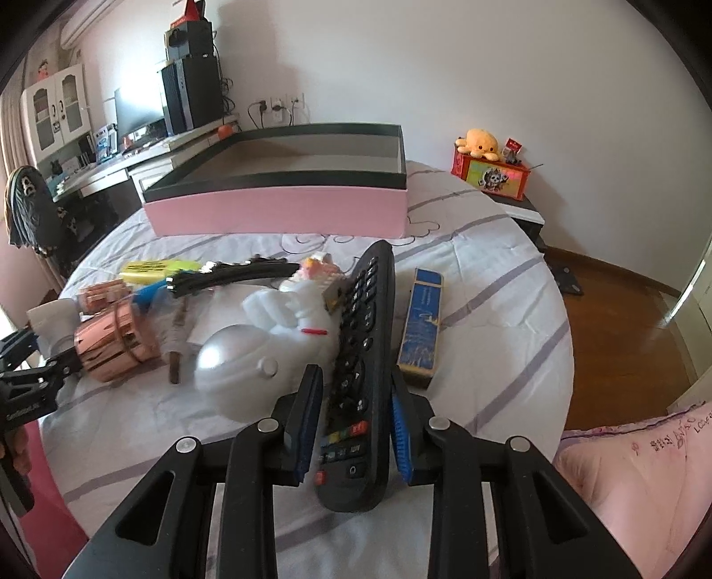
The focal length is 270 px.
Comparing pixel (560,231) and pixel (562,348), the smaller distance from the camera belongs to pixel (562,348).
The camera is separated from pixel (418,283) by 16.6 cm.
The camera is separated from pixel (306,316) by 11.4 cm.
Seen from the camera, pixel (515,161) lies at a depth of 96.0 cm.
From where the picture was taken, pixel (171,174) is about 25.5 cm away.
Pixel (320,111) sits 105.3 cm from the camera.
